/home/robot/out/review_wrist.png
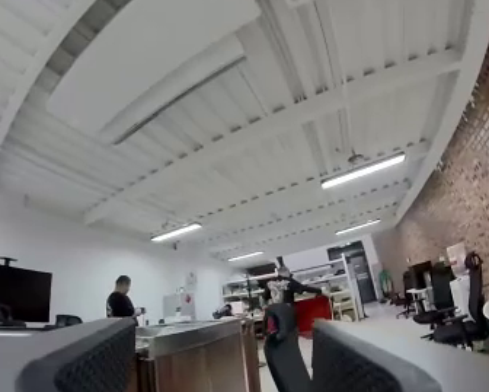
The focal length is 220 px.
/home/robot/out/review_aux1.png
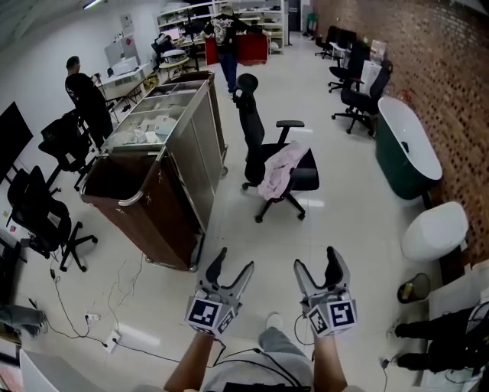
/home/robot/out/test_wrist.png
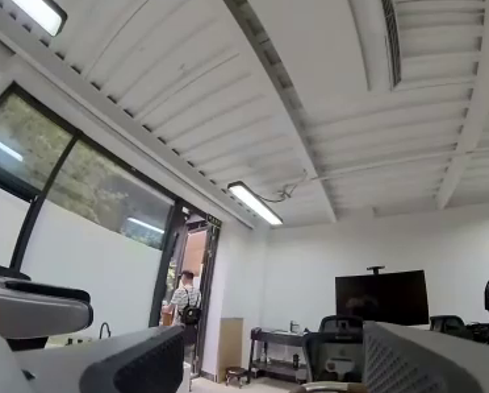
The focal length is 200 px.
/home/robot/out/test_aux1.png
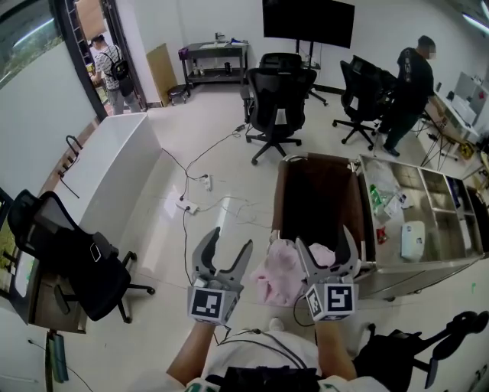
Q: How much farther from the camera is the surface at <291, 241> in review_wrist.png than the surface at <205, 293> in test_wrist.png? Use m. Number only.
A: 2.71
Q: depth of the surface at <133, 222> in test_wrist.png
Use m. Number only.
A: 2.54
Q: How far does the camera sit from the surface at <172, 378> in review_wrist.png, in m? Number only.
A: 0.68
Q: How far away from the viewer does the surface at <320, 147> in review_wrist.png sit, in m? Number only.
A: 2.96
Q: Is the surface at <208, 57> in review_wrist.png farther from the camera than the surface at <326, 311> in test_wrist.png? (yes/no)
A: No
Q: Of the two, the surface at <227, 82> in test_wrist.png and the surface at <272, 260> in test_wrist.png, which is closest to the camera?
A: surface at <227, 82> in test_wrist.png
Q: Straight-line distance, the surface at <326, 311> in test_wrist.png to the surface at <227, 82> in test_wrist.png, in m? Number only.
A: 3.39
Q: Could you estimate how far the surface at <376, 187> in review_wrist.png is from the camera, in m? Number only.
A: 4.41
